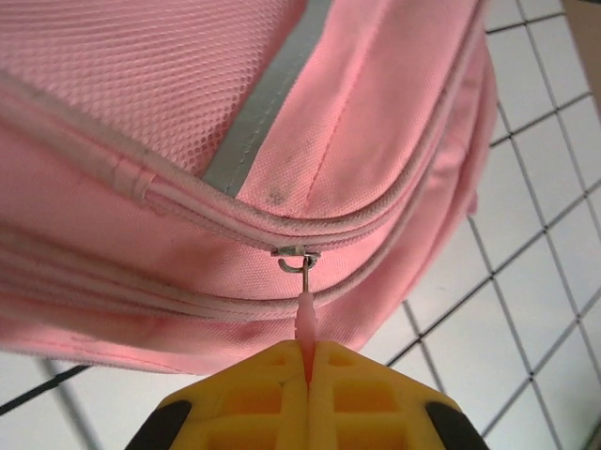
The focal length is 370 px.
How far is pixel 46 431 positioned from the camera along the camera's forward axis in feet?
0.527

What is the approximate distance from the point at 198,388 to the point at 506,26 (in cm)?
45.2

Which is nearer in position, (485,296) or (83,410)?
(83,410)

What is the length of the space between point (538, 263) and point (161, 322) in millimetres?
353

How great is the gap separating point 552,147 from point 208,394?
44.9 cm

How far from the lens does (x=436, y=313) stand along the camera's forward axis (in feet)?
0.916

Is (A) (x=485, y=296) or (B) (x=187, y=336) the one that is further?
(A) (x=485, y=296)

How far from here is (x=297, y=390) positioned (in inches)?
2.69

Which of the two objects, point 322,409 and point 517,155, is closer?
point 322,409

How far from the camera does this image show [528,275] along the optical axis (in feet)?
1.124

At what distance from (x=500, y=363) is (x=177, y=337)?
0.278 m

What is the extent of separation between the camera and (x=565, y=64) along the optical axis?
42.9 centimetres

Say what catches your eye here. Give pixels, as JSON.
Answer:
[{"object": "bag", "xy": [188, 94]}]

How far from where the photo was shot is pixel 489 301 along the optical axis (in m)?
0.311

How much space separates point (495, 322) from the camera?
31.1 cm

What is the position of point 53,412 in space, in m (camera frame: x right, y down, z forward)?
(-0.109, 0.082, 0.162)

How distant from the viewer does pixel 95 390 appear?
171mm

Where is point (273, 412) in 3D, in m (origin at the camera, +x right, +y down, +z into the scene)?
(-0.005, 0.036, 0.072)
